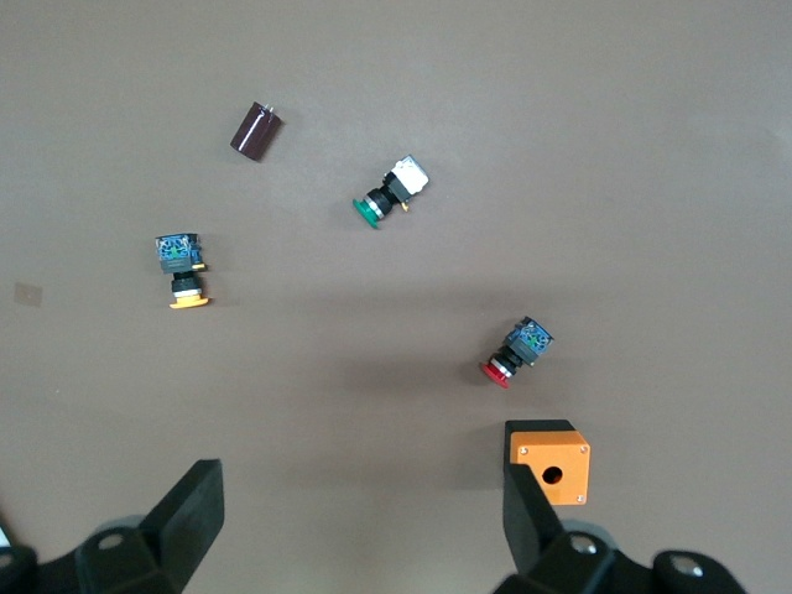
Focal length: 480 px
* **side shift to align with the yellow button near (182, 266) (inches):** left by 8.4
* **forward distance from the fingertips along the approach axis to the yellow button near (182, 266) (inches):** 13.7
* **the yellow button near (182, 266) height off gripper centerline, wrist view (inches):** up by 2.1
